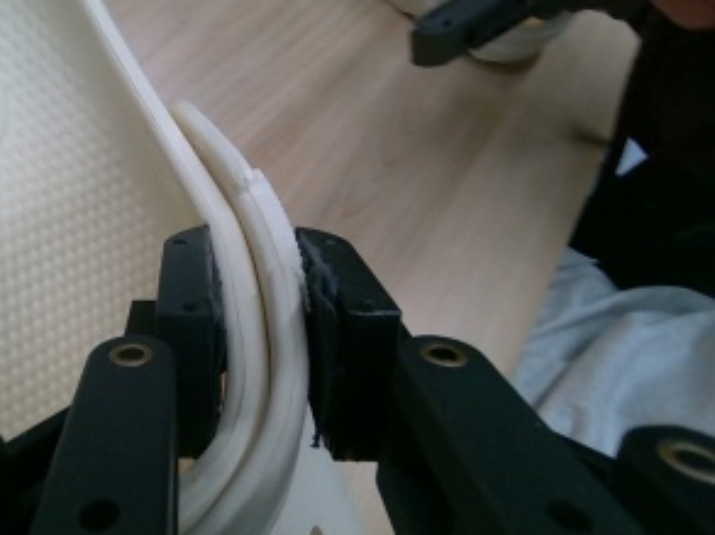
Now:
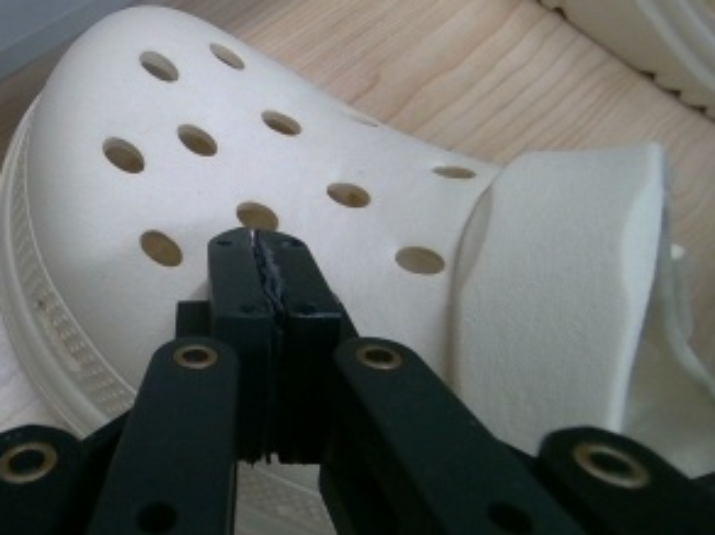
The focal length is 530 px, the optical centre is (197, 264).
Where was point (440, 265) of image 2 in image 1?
hidden
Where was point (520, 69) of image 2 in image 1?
[307, 12]
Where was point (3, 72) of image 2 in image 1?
out of view
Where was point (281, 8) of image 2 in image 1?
out of view
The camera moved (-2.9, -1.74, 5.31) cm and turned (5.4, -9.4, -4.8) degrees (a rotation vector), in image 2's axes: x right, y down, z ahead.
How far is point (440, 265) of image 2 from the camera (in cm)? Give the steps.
In image 1: hidden, so can't triangulate
Depth ≈ 11.7 cm
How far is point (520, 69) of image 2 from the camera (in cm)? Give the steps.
In image 1: (307, 12)
Lens distortion: small
With the camera's turn undone = (307, 12) rotated by (-5.4, 9.4, 4.8) degrees = (415, 73)
Disparity in x = 415 - 520 = -105 px
Pixels from centre = 415 - 197 = 218 px
Depth = (focal length * move right - pixels from centre * move ahead) / disparity = (530 * (-2.9) - 218 * 5.31) / (-105) = (-1537 - 1157.58) / (-105) = -2694.58 / (-105) = 25.7 cm
